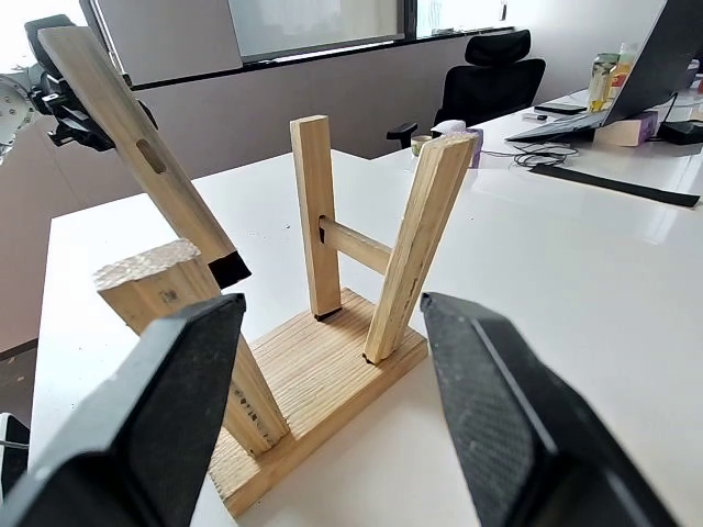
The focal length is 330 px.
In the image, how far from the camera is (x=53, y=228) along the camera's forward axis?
2.361ft

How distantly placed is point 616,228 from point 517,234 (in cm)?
14.3

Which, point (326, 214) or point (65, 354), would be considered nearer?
point (326, 214)

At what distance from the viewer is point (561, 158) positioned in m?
0.758

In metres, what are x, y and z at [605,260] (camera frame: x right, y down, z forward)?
(0.351, -0.029, 0.450)

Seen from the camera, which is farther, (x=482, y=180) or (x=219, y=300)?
(x=482, y=180)

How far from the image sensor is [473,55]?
1591 millimetres

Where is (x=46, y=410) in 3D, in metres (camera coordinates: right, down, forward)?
(-0.308, 0.132, 0.340)

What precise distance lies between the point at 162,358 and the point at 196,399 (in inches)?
0.55

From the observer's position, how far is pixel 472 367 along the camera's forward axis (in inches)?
2.80

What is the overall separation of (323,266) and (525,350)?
25.9 cm

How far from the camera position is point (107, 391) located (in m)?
0.061

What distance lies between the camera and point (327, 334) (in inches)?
13.67

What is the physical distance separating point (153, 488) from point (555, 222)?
0.632 metres

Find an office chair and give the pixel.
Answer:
(483, 77)

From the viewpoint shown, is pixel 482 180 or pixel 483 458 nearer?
pixel 483 458

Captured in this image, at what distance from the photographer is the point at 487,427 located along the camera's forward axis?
66mm

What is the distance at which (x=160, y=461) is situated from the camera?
0.063 m
